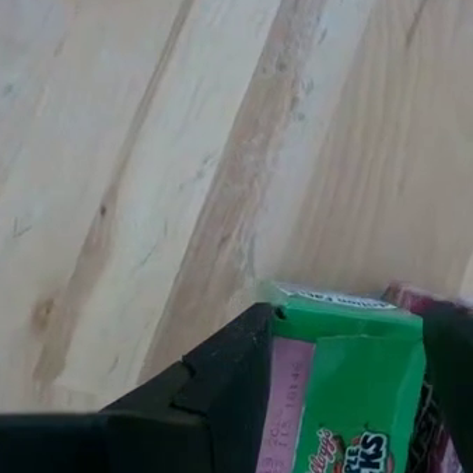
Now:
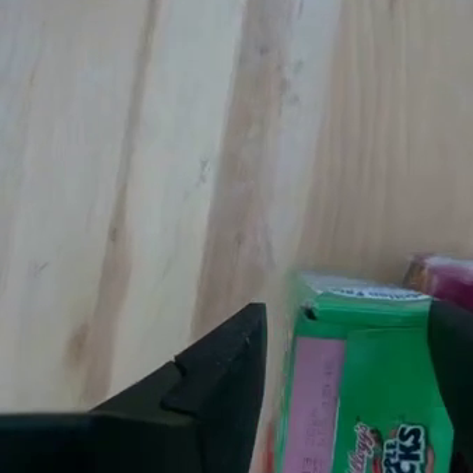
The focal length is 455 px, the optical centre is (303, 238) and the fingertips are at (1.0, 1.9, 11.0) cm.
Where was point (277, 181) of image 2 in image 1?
[271, 190]
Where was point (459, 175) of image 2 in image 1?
[445, 215]
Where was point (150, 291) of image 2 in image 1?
[126, 275]
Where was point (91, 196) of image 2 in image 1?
[88, 172]
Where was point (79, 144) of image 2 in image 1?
[87, 120]
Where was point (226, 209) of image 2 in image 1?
[217, 208]
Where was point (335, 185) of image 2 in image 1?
[326, 205]
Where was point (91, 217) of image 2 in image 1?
[83, 193]
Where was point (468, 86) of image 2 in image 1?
[466, 135]
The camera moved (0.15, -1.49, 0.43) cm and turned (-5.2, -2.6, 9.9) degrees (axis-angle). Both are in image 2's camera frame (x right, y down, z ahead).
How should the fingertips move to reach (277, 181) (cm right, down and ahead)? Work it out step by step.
Match in image 1: (271, 190)
Lens distortion: small
Corrected for the turn = (271, 190) rotated by (5.2, 2.6, -9.9) degrees = (280, 153)
Parallax in y = 153 - 181 = -28 px
Pixels from centre = 153 - 238 = -85 px
Depth = (focal length * move down - pixels from centre * move ahead) / parallax = (455 * (-1.49) - (-85) * 0.43) / (-28) = (-677.95 - (-36.55)) / (-28) = -641.4 / (-28) = 22.9 cm
Right of the camera = (x - centre x) * depth / focal length = (277 - 303) * 22.9 / 455 = -1.3 cm
Down from the camera = (y - centre y) * depth / focal length = (181 - 238) * 22.9 / 455 = -2.9 cm
From the fingertips = (right, down, depth) - fingertips = (-1.3, -2.9, 22.9) - (1.0, 1.9, 11.0) = (-2.3, -4.8, 11.9) cm
Would closing now pinch that exact spot? no
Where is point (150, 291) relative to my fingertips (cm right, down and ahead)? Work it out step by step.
Match in image 1: (126, 275)
Lens distortion: small
Corrected for the turn = (126, 275) rotated by (5.2, 2.6, -9.9) degrees = (156, 261)
Parallax in y = 261 - 291 = -30 px
Pixels from centre = 261 - 238 = 23 px
Depth = (focal length * move down - pixels from centre * move ahead) / parallax = (455 * (-1.49) - 23 * 0.43) / (-30) = (-677.95 - 9.89) / (-30) = -687.84 / (-30) = 22.9 cm
Right of the camera = (x - centre x) * depth / focal length = (150 - 303) * 22.9 / 455 = -7.7 cm
Down from the camera = (y - centre y) * depth / focal length = (291 - 238) * 22.9 / 455 = 2.7 cm
From the fingertips = (right, down, depth) - fingertips = (-7.7, 2.7, 22.9) - (1.0, 1.9, 11.0) = (-8.7, 0.8, 11.9) cm
Would closing now pinch that exact spot? no
